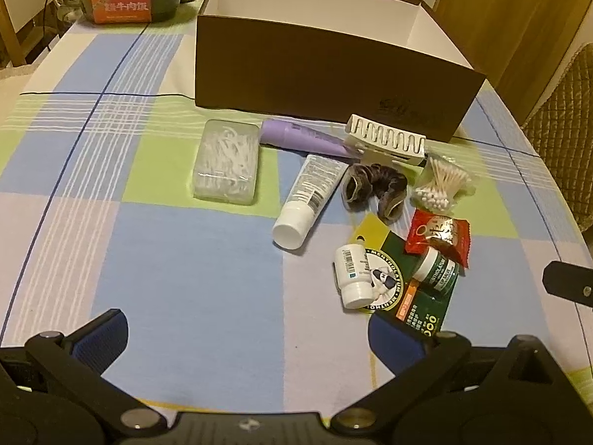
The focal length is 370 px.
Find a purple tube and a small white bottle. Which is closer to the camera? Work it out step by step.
Purple tube: pixel (298, 137), depth ≈ 37.1 cm
Small white bottle: pixel (353, 275), depth ≈ 27.3 cm
Comparison: 27.3 < 37.1
Closer: small white bottle
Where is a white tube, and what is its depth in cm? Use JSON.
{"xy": [308, 199], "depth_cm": 31.4}
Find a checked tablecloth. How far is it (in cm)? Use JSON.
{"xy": [168, 264], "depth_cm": 29.1}
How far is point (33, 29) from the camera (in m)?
1.08
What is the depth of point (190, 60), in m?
0.48
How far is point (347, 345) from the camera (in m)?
0.27
